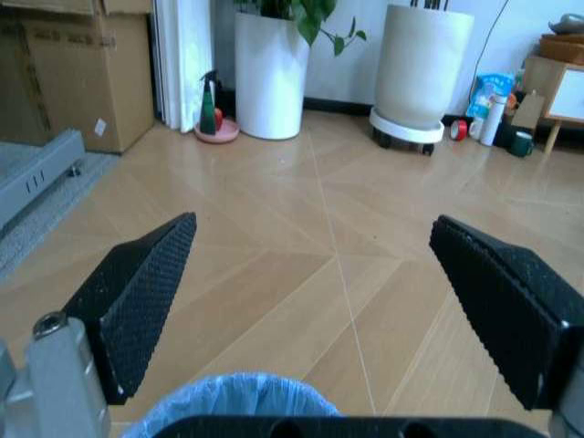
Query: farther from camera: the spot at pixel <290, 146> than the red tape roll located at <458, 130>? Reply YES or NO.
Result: NO.
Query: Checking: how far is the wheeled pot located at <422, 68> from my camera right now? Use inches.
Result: 53.6 inches.
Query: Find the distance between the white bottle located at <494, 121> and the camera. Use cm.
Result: 174.6 centimetres.
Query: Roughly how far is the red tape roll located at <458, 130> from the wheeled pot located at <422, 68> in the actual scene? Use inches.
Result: 23.2 inches.
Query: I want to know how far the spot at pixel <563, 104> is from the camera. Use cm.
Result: 168.4 centimetres.
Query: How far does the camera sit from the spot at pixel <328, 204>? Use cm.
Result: 107.9 centimetres.
